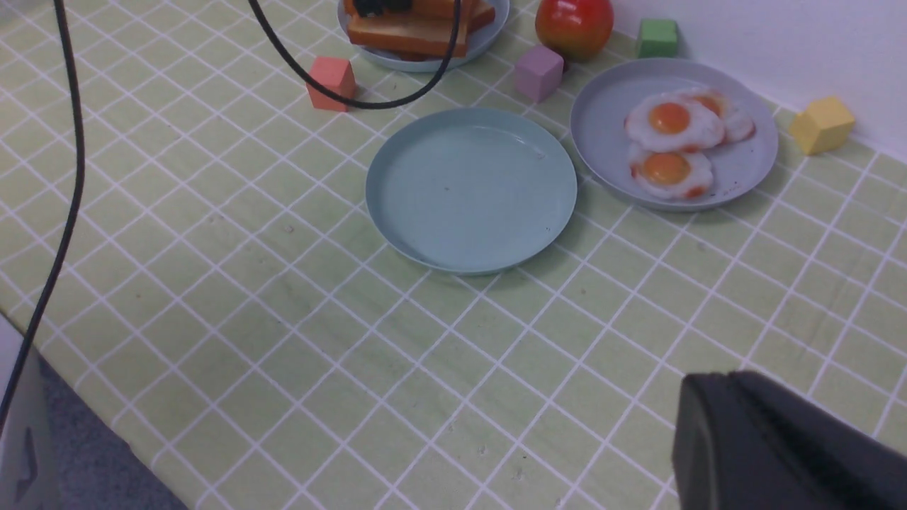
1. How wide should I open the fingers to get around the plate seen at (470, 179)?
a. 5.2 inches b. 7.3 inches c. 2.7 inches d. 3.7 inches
b
